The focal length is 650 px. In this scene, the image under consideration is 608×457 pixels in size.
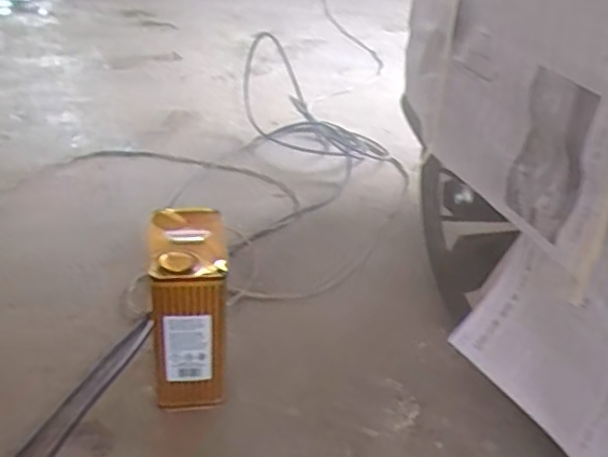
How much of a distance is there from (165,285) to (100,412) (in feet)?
0.70

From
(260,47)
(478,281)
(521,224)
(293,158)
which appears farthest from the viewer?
(260,47)

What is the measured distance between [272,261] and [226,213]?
144 mm

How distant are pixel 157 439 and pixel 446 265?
1.833 ft

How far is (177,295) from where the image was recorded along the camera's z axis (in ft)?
2.71

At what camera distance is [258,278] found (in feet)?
3.96

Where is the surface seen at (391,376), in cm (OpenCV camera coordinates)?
(14.1, 23.9, 105.1)

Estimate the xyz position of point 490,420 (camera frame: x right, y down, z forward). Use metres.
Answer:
(0.290, 0.299, 1.011)

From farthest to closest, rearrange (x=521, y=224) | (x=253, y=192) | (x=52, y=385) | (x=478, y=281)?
(x=253, y=192) > (x=478, y=281) > (x=52, y=385) > (x=521, y=224)

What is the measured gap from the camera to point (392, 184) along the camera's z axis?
5.264 ft

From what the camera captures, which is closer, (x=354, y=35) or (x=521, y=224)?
(x=521, y=224)

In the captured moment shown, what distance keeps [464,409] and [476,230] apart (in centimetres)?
30.3

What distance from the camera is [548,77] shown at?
0.85 meters

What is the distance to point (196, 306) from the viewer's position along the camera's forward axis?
33.52 inches

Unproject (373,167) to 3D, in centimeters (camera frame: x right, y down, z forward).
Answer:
(17.8, -15.5, 165.4)

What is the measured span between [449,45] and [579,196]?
14.96 inches

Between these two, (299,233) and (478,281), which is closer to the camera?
(478,281)

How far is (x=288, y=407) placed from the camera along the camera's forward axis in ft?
3.17

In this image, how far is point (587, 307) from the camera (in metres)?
0.82

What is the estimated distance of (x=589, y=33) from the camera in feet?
2.48

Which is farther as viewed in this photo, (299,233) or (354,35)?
(354,35)

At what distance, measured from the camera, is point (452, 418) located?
1006 mm

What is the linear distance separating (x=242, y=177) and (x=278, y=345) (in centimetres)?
53.7
